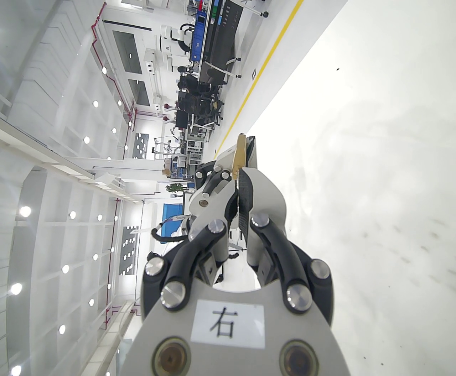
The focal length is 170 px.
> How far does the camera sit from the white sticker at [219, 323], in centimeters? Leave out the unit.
5.0
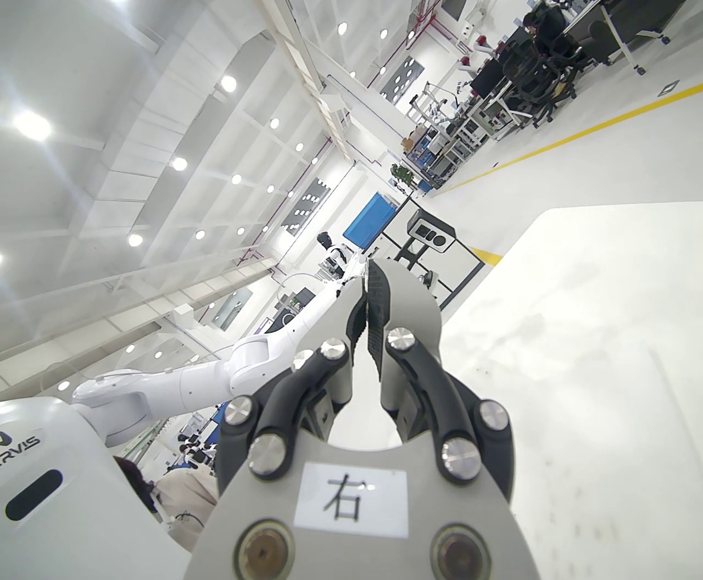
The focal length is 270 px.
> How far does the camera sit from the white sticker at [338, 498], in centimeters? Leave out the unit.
5.0
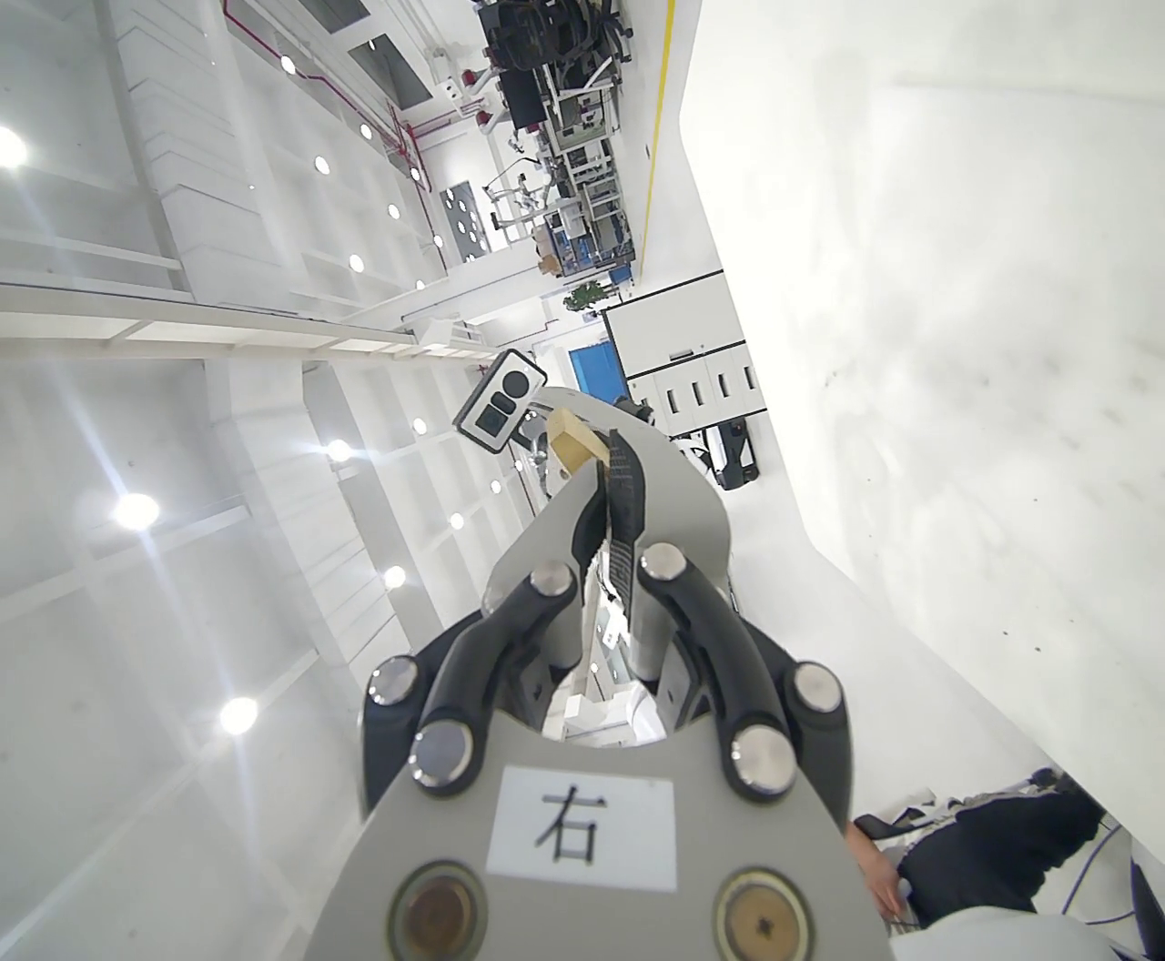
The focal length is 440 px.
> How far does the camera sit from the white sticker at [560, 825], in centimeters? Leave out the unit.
5.1
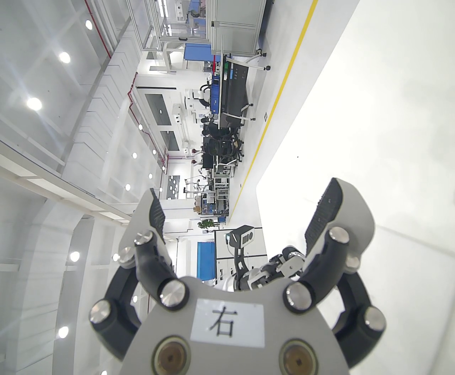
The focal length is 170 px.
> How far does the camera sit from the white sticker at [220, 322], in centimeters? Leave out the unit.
5.1
